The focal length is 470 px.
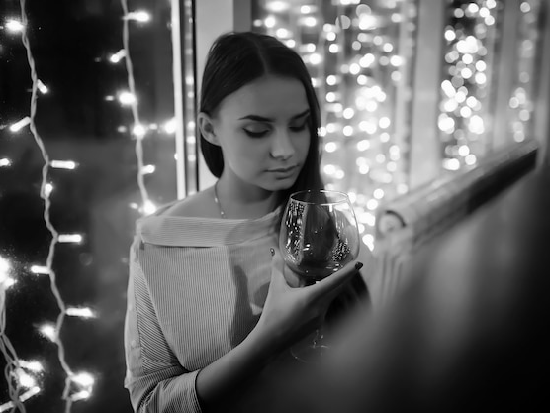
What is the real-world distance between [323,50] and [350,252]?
1.61 meters

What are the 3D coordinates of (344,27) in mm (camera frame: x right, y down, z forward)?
(351, -901, 2372)

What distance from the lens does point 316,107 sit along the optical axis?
88cm

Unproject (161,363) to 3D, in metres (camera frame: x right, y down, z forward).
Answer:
(-0.20, 0.28, 0.85)

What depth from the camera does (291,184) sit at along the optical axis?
0.89 meters

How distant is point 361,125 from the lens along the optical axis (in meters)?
2.65

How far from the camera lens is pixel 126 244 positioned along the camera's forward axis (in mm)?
1251

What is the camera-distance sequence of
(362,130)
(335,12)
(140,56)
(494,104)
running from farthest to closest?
(494,104), (362,130), (335,12), (140,56)

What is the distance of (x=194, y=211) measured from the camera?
912 mm

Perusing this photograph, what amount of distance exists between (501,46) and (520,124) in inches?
41.3

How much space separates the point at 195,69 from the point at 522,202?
3.71 feet

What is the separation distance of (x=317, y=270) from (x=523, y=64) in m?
5.00

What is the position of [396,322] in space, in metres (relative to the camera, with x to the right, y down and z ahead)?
(0.17, 0.16, 0.65)

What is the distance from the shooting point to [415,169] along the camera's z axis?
3178 millimetres

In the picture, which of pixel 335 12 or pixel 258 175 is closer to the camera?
pixel 258 175

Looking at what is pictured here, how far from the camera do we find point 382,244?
175cm

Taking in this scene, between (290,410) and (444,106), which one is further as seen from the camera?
(444,106)

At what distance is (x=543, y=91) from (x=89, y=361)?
516 cm

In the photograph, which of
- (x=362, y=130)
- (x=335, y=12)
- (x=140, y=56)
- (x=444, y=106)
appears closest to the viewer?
(x=140, y=56)

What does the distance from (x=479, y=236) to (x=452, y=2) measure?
2.52 metres

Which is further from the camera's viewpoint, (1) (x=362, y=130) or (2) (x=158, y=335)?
(1) (x=362, y=130)

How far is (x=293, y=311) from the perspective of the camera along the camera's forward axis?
28.7 inches

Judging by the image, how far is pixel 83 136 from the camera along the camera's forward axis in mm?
1090
